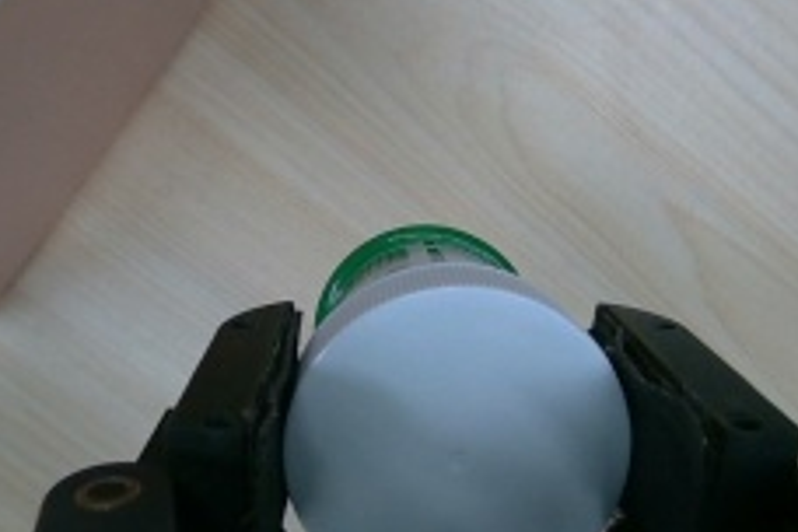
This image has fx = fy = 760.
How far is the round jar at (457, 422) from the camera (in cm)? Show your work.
Actual span ~ 3.7 cm
Endpoints: (297, 378), (624, 469)
Span in pixels = sqrt((624 - 297)**2 + (469 - 378)**2) = 339 px
Depth = focal length * actual span / span in pixels = 760 * 3.7 / 339 = 8.3 cm
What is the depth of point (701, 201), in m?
0.250
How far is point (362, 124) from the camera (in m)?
0.241
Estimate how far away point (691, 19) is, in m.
0.238
